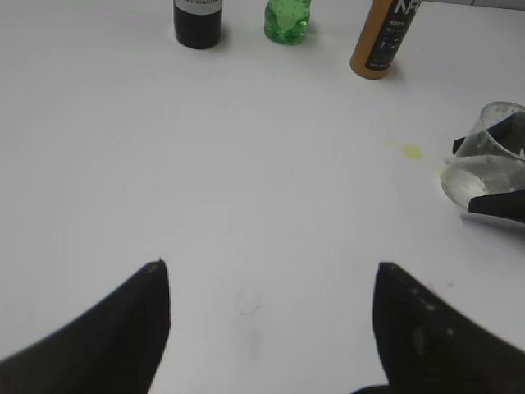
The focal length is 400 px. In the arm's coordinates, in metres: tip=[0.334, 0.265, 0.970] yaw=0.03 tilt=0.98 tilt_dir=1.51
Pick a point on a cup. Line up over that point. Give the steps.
Cup: at (486, 161)
Spot straight below the gripper: below the picture
Gap right in the picture: about 0.211 m
Gap up in the picture: about 0.183 m
Picture right, in the arm's axes = (cos(yaw), sin(yaw)) = (cos(0.03), sin(0.03)) = (1.000, 0.030)
Picture up, in the arm's axes = (-sin(yaw), cos(yaw)) = (-0.030, 1.000)
Move = gap right * picture right + gap up * picture up = 0.211 * (1.000, 0.030) + 0.183 * (-0.030, 1.000) = (0.206, 0.189) m
Goal = tip + move = (0.334, 0.265) + (0.206, 0.189) = (0.540, 0.454) m
Distance to move = sqrt(0.206^2 + 0.189^2) = 0.280 m
Already lined up (within 0.02 m)? 0.280 >= 0.02, so no
